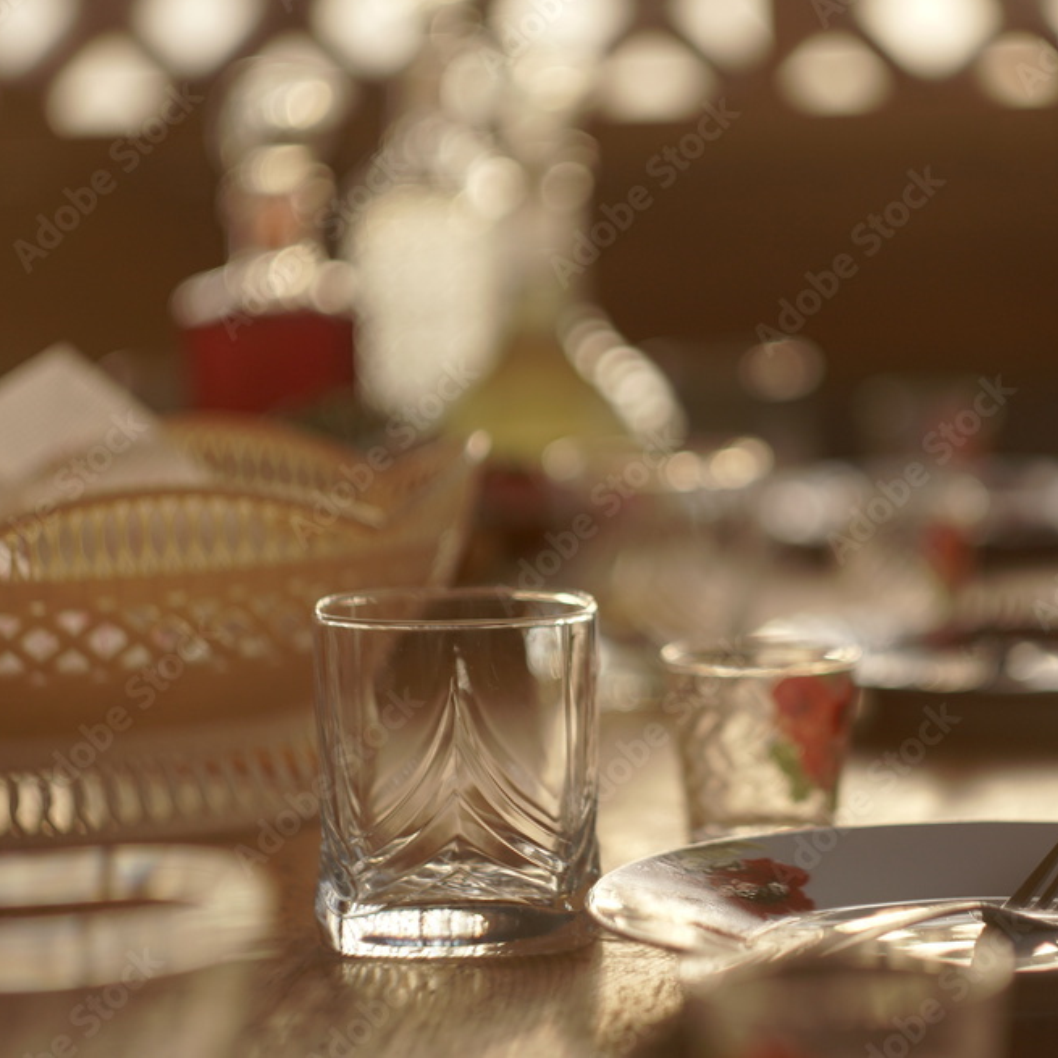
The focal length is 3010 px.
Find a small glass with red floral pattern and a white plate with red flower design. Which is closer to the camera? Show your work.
Small glass with red floral pattern: at (759, 730), depth ≈ 89.9 cm
White plate with red flower design: at (984, 861), depth ≈ 80.2 cm
Comparison: 80.2 < 89.9
Answer: white plate with red flower design
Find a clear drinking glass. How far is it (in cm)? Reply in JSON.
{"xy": [456, 769], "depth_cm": 78.6}
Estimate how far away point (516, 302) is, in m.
1.368
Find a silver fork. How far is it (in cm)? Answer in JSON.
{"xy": [1010, 916], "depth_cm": 76.1}
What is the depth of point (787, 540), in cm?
154.6
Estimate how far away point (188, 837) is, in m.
0.887
